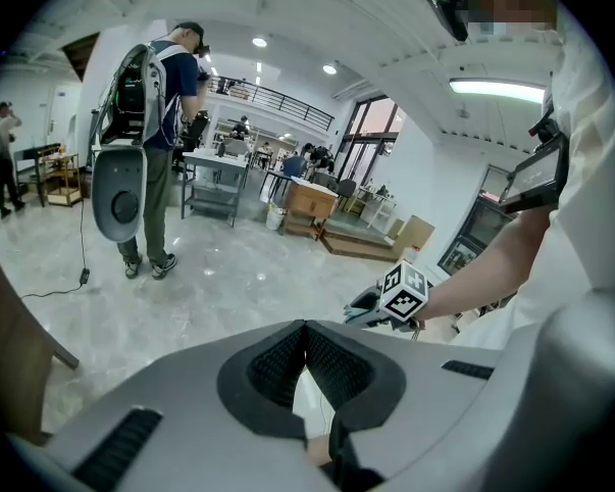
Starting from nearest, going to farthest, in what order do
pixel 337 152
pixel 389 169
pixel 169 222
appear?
pixel 169 222 → pixel 389 169 → pixel 337 152

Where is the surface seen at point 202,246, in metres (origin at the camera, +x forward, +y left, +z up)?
(1.310, 1.010, -0.004)

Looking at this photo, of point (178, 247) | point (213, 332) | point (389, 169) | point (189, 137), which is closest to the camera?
point (213, 332)

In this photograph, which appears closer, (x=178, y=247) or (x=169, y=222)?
(x=178, y=247)

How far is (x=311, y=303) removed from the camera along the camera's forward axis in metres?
1.244

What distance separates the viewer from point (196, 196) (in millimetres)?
1766

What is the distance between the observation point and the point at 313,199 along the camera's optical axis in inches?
77.16

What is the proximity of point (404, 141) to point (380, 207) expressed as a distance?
78.90 inches

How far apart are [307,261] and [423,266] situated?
2.519 metres

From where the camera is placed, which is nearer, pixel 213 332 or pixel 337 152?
pixel 213 332

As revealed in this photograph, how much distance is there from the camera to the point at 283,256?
5.545ft

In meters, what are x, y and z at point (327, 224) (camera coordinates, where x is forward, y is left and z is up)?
(2.640, -0.354, 0.380)

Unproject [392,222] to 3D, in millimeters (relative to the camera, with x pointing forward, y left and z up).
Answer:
(3346, -1980, 562)

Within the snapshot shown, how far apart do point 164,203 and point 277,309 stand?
1.043m

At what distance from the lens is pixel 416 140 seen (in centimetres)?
280.4

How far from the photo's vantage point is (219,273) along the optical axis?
114.4cm

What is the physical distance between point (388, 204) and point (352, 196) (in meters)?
1.083

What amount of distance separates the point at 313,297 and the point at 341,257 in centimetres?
102.1

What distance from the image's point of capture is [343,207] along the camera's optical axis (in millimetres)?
4146

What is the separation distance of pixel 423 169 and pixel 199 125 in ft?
14.084

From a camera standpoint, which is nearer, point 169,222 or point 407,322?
point 407,322

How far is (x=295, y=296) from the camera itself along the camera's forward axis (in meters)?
1.249

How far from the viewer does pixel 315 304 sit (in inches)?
49.21
